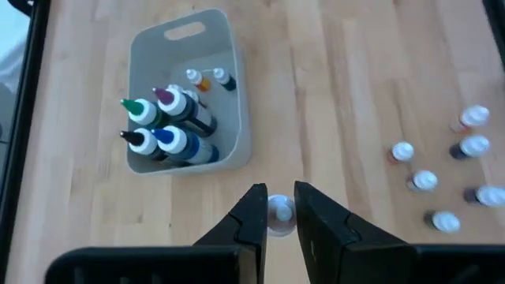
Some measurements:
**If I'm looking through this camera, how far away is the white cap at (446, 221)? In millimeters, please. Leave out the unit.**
237

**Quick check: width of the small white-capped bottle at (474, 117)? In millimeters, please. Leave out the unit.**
21

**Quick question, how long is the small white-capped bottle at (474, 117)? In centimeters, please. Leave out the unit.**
3.9

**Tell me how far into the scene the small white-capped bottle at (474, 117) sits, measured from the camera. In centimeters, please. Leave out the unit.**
24.9

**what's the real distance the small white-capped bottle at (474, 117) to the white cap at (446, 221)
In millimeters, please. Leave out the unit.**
106

